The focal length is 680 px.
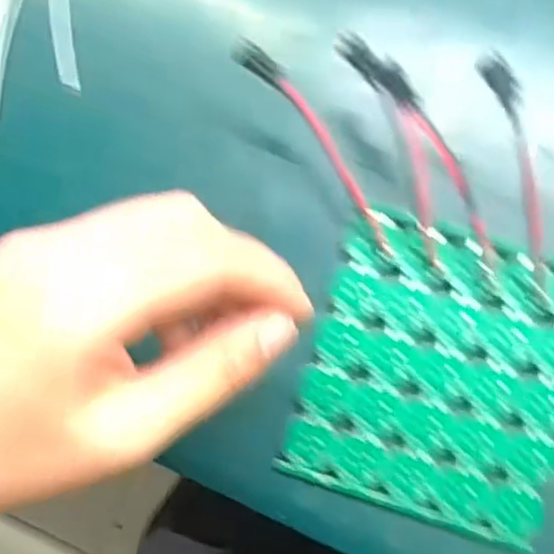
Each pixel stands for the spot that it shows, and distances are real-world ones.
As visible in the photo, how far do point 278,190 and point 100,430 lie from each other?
0.148 meters

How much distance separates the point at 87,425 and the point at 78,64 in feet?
0.645

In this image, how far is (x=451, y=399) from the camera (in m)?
0.277

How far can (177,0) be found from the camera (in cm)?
32.5

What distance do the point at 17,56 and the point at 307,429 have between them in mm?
215

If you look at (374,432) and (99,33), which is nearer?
(374,432)

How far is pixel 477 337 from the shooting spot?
27.7 centimetres

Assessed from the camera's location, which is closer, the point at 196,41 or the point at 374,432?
the point at 374,432

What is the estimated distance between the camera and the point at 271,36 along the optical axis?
1.044 feet

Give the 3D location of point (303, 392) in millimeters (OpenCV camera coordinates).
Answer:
(11, 49, 283)

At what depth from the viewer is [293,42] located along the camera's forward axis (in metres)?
0.316

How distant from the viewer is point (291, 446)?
280 mm

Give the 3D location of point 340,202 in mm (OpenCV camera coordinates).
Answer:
(27, -32, 292)

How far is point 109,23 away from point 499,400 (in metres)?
0.242

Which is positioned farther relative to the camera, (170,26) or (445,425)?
(170,26)

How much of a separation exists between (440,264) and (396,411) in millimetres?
64

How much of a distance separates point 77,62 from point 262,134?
0.092m

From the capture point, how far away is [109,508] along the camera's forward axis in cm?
95.0

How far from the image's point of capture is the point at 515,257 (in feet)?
0.916

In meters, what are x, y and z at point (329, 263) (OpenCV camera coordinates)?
(0.022, -0.005, 0.286)

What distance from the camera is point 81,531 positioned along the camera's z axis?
92.8 cm
